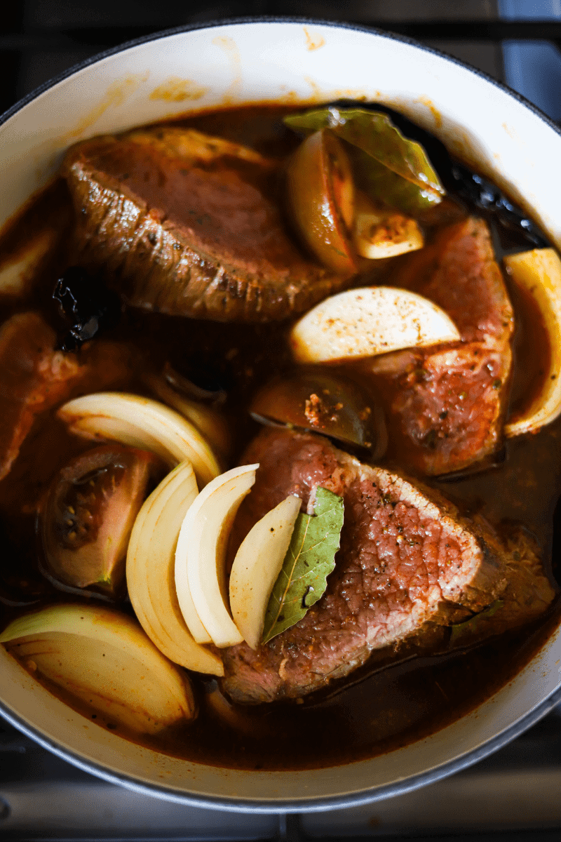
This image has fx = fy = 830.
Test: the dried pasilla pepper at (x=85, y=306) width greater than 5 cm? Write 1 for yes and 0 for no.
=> 0
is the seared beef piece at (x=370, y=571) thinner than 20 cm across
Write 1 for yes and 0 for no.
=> 1
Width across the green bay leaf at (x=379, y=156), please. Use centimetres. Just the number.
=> 3.0
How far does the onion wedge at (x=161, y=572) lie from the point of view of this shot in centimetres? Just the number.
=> 33.5
